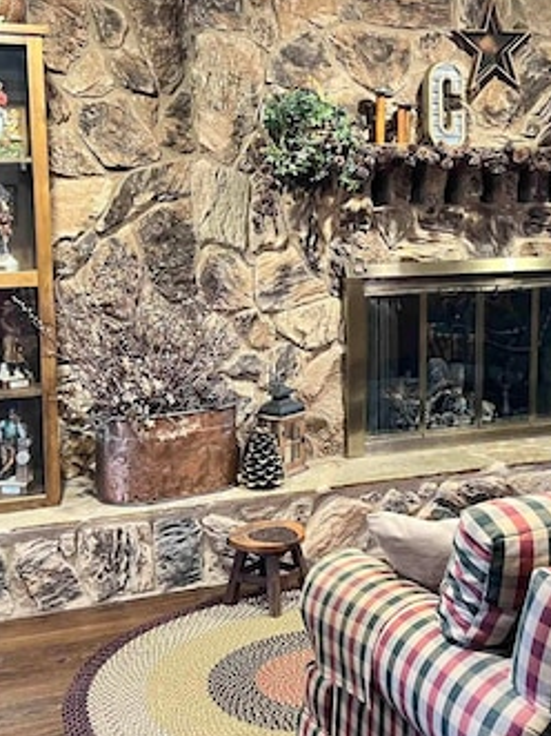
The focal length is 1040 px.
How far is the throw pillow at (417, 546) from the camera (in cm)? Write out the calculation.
Endpoints: (367, 527), (456, 527)
Real size: about 19.7 cm
Apparent size = 456 - 367 = 89 px
Depth = focal length * real size / apparent size = 1040 * 19.7 / 89 = 230.2 cm
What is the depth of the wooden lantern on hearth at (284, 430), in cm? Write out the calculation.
Endpoints: (268, 389), (307, 462)
Real size: about 34.0 cm
Apparent size = sqrt((307 - 268)^2 + (462 - 389)^2) = 83 px
Depth = focal length * real size / apparent size = 1040 * 34.0 / 83 = 426.0 cm
